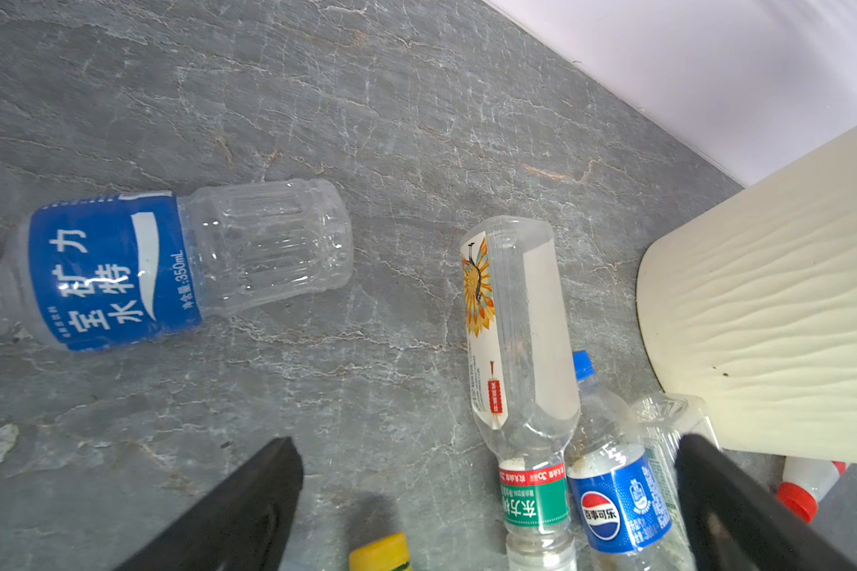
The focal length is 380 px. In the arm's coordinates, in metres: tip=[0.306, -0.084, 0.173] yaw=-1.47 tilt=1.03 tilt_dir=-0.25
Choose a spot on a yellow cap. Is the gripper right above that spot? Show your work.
Yellow cap: at (380, 565)
Going straight down, the gripper lands at: (337, 459)
Gap right in the picture ≈ 0.022 m
Gap up in the picture ≈ -0.043 m
Picture right, in the arm's axes = (cos(yaw), sin(yaw)) = (cos(-1.47), sin(-1.47)) = (0.101, -0.995)
Picture up, in the arm's axes = (-sin(yaw), cos(yaw)) = (0.995, 0.101)
Move = gap right × picture right + gap up × picture up = 0.022 × (0.101, -0.995) + (-0.043) × (0.995, 0.101) = (-0.041, -0.026) m
New position = tip + move = (0.306, -0.084) + (-0.041, -0.026) = (0.265, -0.110) m
Length of the move = √((-0.041)² + (-0.026)²) = 0.049 m
Lined up (within 0.02 m)? 0.049 ≥ 0.02, so no
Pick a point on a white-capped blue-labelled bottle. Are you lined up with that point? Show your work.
White-capped blue-labelled bottle: at (114, 270)
Going straight down, the gripper lands at: (337, 459)
Gap right in the picture ≈ -0.110 m
Gap up in the picture ≈ 0.065 m
Picture right, in the arm's axes = (cos(yaw), sin(yaw)) = (cos(-1.47), sin(-1.47)) = (0.101, -0.995)
Picture up, in the arm's axes = (-sin(yaw), cos(yaw)) = (0.995, 0.101)
Move = gap right × picture right + gap up × picture up = -0.110 × (0.101, -0.995) + 0.065 × (0.995, 0.101) = (0.054, 0.116) m
New position = tip + move = (0.306, -0.084) + (0.054, 0.116) = (0.360, 0.032) m
Length of the move = √(0.054² + 0.116²) = 0.128 m
Lined up (within 0.02 m)? 0.128 ≥ 0.02, so no
